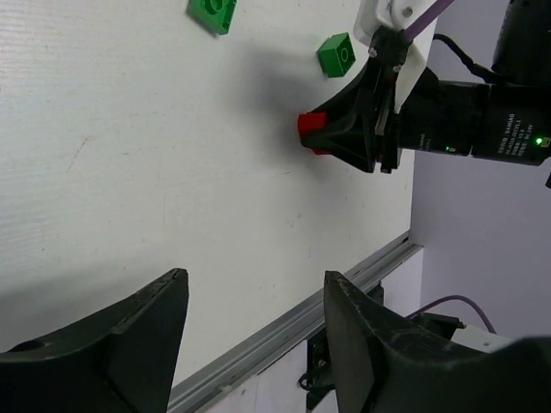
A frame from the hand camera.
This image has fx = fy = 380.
<question>Could you work out how far sideways the hand must move to line up with the green brick @ (336,55)? Roughly is fine. Spell it out.</question>
<answer>Seventy-three millimetres right</answer>
<question>What's the along-axis gap between the gripper tips and the green brick @ (336,55)? Roughly is fine. Spell it out.</question>
<answer>Three hundred two millimetres</answer>
